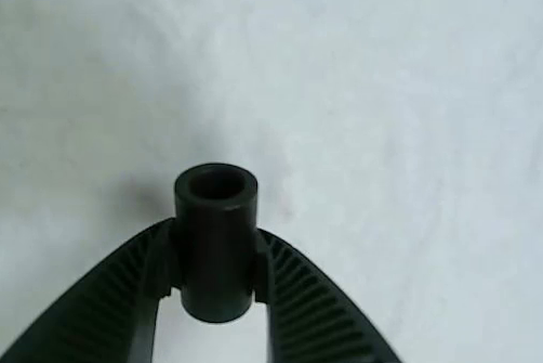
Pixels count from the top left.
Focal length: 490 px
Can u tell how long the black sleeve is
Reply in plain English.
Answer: Best guess, 4.1 cm.
